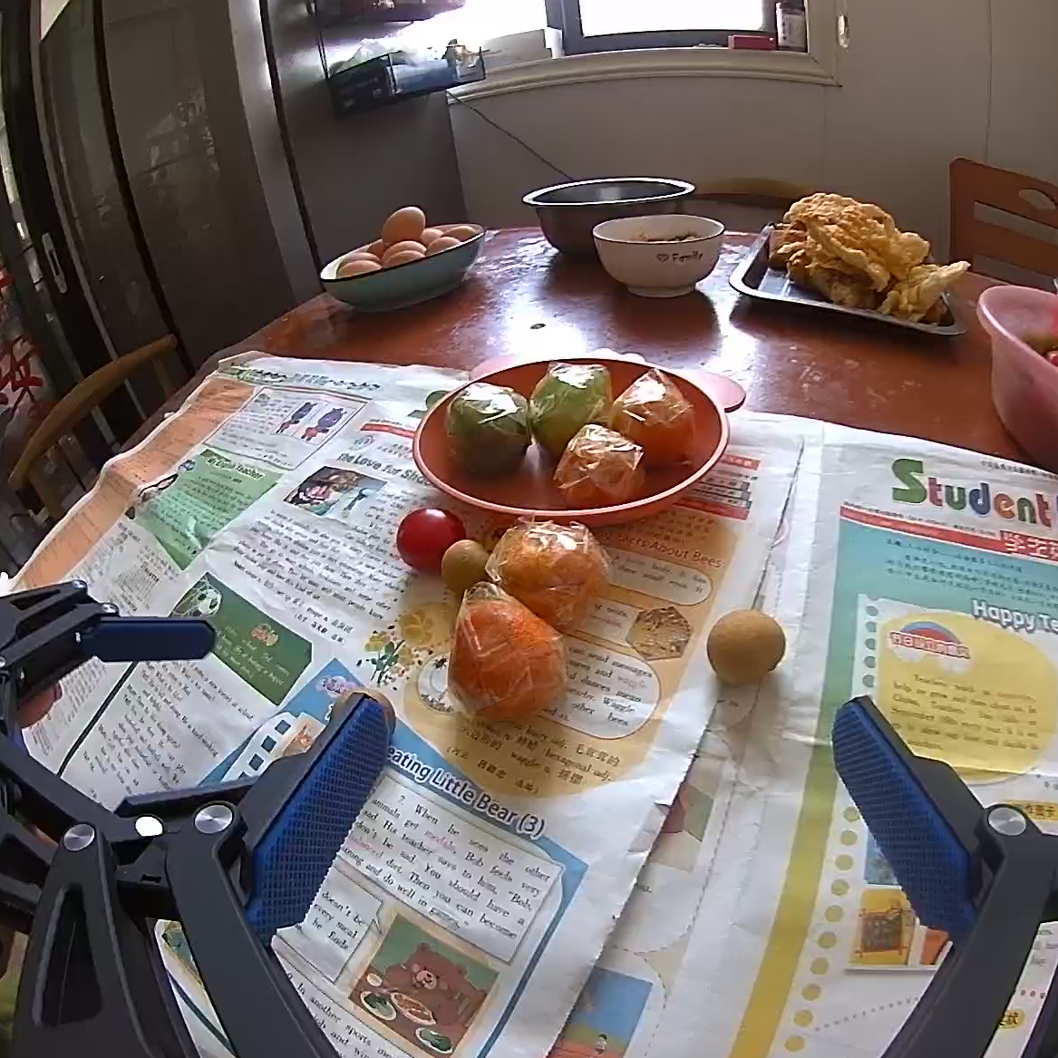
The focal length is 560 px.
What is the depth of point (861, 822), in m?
0.146
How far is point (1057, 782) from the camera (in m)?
0.138
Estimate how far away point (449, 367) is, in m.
0.378
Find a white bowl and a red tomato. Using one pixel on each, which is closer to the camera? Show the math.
White bowl: pixel (658, 267), depth ≈ 40.1 cm
Red tomato: pixel (422, 538), depth ≈ 22.2 cm
Depths: 22.2 < 40.1
Closer to the camera: red tomato
